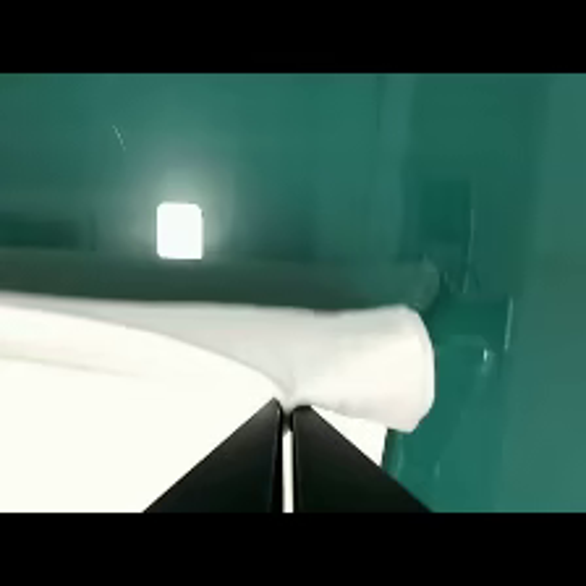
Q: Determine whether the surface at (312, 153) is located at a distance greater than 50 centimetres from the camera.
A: No.
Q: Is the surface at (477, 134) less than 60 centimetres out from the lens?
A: Yes.
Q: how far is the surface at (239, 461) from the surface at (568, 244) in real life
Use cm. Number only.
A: 20.7
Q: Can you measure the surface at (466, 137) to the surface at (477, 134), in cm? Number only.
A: 0.4
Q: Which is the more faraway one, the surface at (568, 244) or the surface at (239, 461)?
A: surface at (568, 244)
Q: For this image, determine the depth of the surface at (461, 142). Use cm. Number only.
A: 26.2
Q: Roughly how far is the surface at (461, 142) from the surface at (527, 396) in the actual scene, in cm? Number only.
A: 11.9
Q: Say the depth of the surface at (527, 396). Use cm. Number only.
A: 27.8
